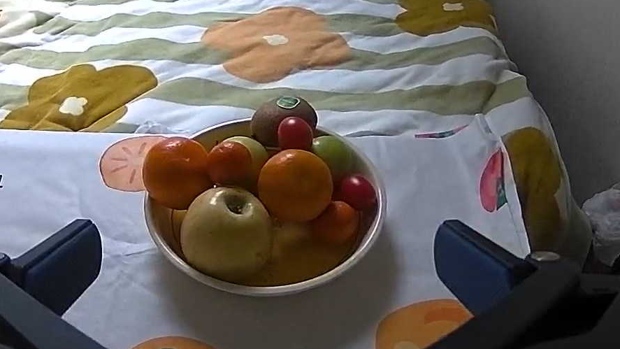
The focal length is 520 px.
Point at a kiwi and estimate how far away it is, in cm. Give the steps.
Pixel: (270, 115)
Opposite edges: (252, 133), (310, 105)
Span in the image = √((310 − 252)² + (133 − 105)²) = 64 px
Real span ≈ 5.8 cm
Distance = focal length × real span / span in the image = 520 × 5.8 / 64 = 47.1 cm
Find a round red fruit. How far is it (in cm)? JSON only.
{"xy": [355, 190], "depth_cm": 42.3}
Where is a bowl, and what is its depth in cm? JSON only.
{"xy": [161, 222], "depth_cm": 41.1}
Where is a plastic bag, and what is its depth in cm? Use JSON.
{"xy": [615, 212], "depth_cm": 75.7}
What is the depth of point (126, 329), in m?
0.361
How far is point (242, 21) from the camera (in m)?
1.122
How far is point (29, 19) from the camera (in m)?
1.160
